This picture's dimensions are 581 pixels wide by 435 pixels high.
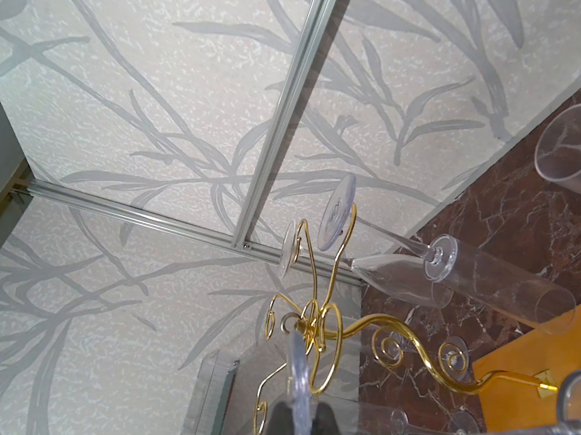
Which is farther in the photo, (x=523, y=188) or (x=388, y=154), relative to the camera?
(x=388, y=154)

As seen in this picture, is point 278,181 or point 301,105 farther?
point 278,181

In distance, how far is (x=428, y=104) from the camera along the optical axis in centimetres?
60.6

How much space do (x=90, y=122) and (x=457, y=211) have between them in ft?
2.554

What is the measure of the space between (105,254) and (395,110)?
789 millimetres

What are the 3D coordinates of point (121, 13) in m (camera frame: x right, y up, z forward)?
(-0.267, 0.302, 0.561)

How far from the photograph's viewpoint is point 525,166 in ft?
1.815

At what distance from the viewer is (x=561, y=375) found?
0.395 meters

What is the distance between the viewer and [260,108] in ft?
2.196

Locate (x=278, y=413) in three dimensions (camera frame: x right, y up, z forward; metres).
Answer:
(-0.003, -0.045, 0.087)

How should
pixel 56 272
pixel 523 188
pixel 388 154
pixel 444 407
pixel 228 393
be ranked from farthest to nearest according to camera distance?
pixel 56 272, pixel 228 393, pixel 388 154, pixel 444 407, pixel 523 188

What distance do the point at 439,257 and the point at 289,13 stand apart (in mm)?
401

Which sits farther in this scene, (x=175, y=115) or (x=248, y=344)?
(x=248, y=344)

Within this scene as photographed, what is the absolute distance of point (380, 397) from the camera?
2.577 feet

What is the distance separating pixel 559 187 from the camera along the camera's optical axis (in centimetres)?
48.4

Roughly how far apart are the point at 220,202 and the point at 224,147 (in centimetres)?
19.1

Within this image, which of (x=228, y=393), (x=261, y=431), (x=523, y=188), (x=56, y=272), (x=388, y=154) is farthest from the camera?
(x=56, y=272)

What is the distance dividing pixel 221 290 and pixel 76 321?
34.6cm

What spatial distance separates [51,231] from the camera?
36.42 inches

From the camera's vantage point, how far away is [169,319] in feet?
2.976

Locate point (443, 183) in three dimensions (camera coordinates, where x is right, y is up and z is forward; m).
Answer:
(0.326, 0.067, 0.744)

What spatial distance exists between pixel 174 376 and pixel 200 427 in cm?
12.4

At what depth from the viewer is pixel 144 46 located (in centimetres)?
60.0
